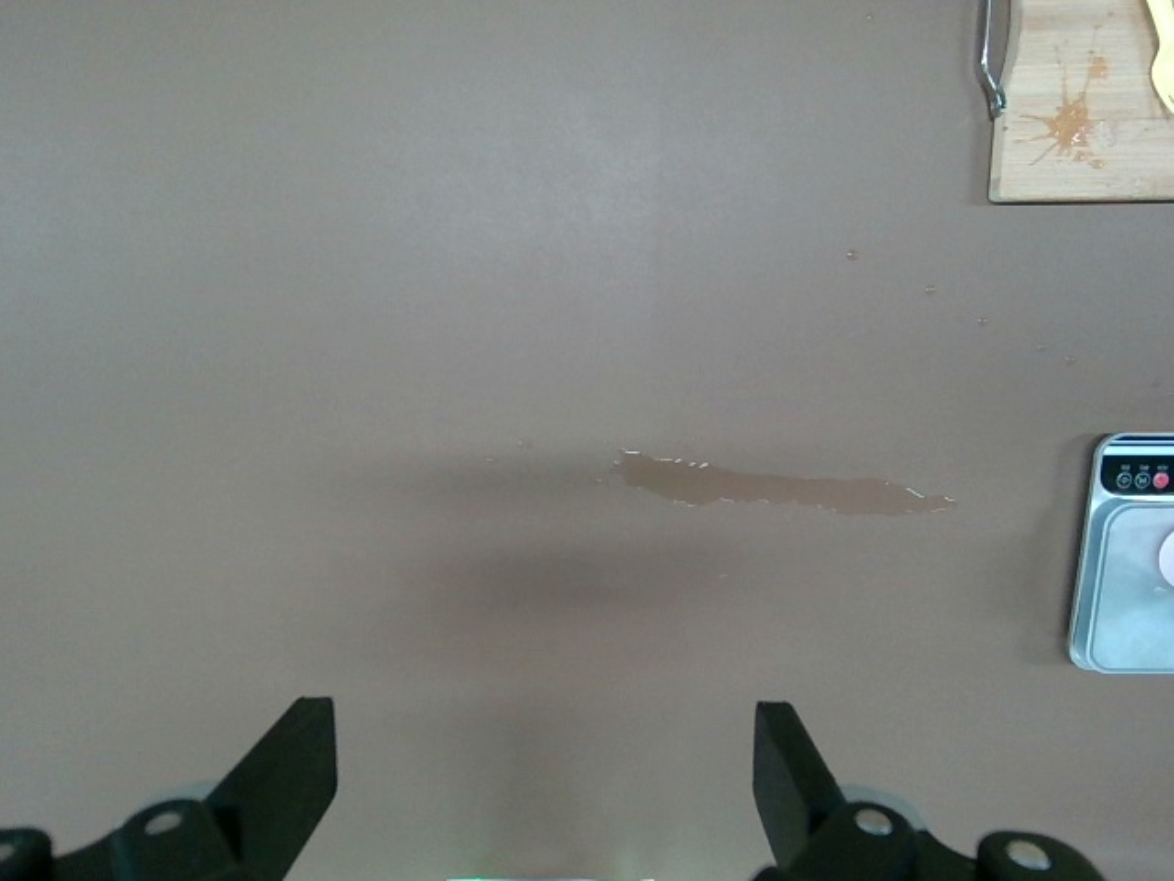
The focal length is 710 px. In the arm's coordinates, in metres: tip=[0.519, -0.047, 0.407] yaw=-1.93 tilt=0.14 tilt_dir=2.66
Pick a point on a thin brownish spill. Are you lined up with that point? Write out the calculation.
Thin brownish spill: pixel (674, 478)
Where the gripper would land: (587, 407)
Gap right in the image ≈ 0.069 m
Gap up in the image ≈ -0.059 m
Image right, in the arm's axes = (cos(yaw), sin(yaw)) = (cos(-1.93), sin(-1.93)) = (-0.352, -0.936)
Image up, in the arm's axes = (-sin(yaw), cos(yaw)) = (0.936, -0.352)
Move = gap right * image right + gap up * image up = 0.069 * (-0.352, -0.936) + (-0.059) * (0.936, -0.352) = (-0.080, -0.044) m
New position = tip + move = (0.519, -0.047) + (-0.080, -0.044) = (0.439, -0.091) m
Length of the move = sqrt((-0.080)^2 + (-0.044)^2) = 0.091 m
Lined up (within 0.02 m)? 0.091 >= 0.02, so no
